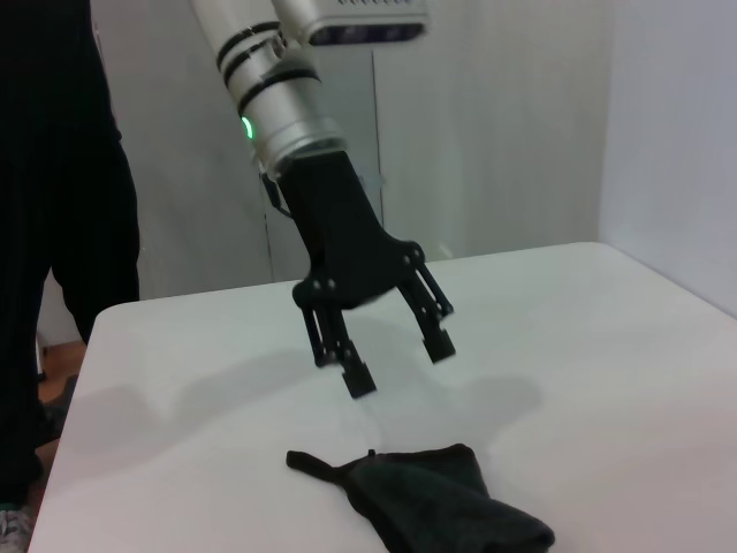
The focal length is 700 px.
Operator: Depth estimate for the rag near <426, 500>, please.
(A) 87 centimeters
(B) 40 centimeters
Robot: (B) 40 centimeters
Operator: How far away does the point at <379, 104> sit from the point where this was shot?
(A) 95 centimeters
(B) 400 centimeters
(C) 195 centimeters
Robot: (C) 195 centimeters
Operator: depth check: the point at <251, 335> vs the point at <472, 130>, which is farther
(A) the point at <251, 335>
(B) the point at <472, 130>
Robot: (B) the point at <472, 130>
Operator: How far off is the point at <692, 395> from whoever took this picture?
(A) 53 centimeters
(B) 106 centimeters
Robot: (A) 53 centimeters
